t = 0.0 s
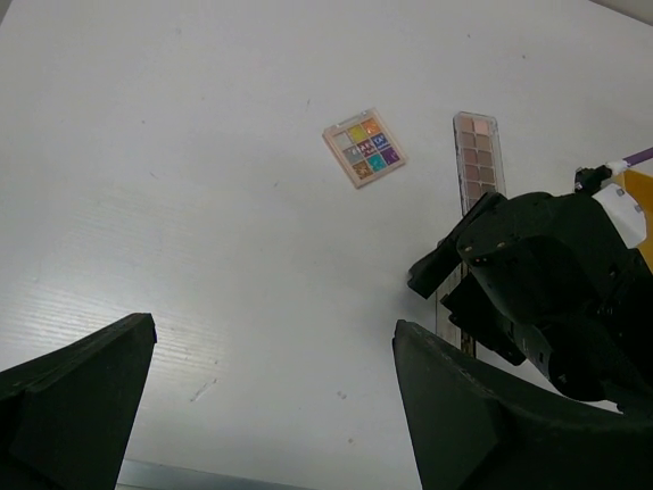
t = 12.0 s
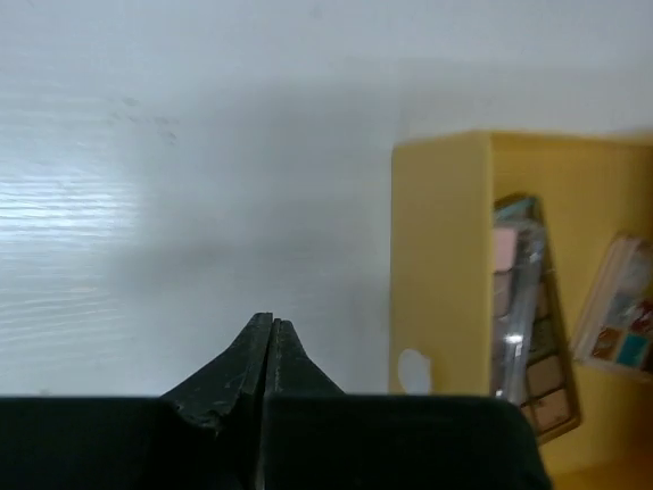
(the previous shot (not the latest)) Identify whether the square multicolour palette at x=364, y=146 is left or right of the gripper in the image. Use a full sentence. Measured against the claw, the square multicolour palette at x=364, y=146 lies right.
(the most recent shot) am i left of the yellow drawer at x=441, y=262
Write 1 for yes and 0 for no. 1
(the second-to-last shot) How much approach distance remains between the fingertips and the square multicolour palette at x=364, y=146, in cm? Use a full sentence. The axial distance from the jaws to the square multicolour palette at x=364, y=146 is 32.9 centimetres.
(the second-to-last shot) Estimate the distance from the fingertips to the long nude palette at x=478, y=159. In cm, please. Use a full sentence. The distance separating the long nude palette at x=478, y=159 from the fingertips is 44.9 centimetres.
